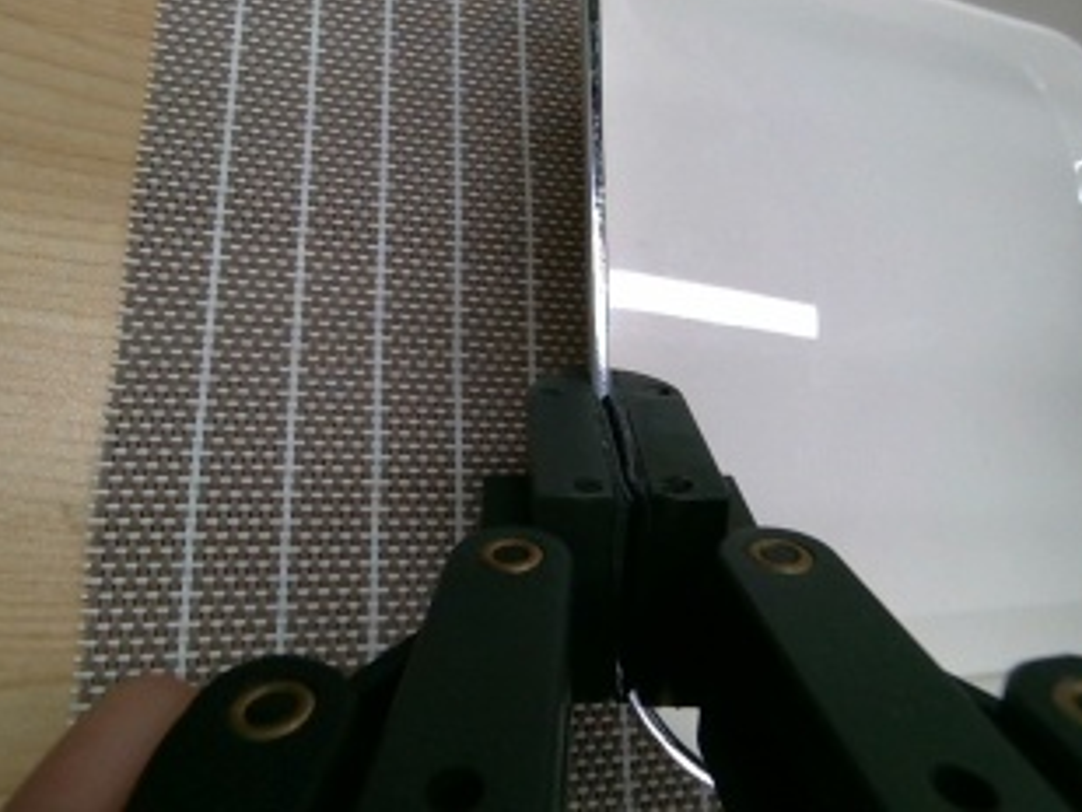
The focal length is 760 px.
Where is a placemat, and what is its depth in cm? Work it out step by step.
Position in the image: (355, 271)
Edges: (123, 313), (547, 367)
Size in pixels = sqrt((547 - 123)^2 + (367 - 313)^2) = 427 px
True size ≈ 6.6 cm
Depth = focal length * true size / size in pixels = 760 * 6.6 / 427 = 11.7 cm
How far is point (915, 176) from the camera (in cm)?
16.0
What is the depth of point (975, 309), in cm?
15.5
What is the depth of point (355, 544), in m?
0.11
